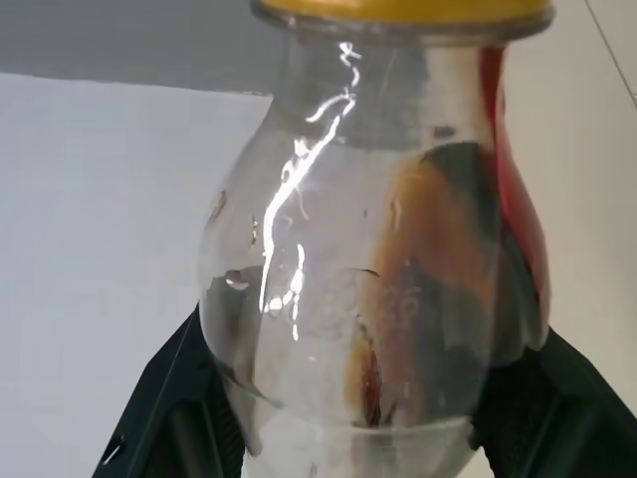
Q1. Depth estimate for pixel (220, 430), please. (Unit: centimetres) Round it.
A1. 7 centimetres

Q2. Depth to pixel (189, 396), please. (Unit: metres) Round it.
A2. 0.06 metres

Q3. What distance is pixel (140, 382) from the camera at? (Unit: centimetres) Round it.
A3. 7 centimetres

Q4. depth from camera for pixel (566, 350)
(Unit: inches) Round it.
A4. 3 inches

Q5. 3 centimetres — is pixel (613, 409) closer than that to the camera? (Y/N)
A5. N

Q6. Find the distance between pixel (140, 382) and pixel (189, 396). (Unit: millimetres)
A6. 10 millimetres

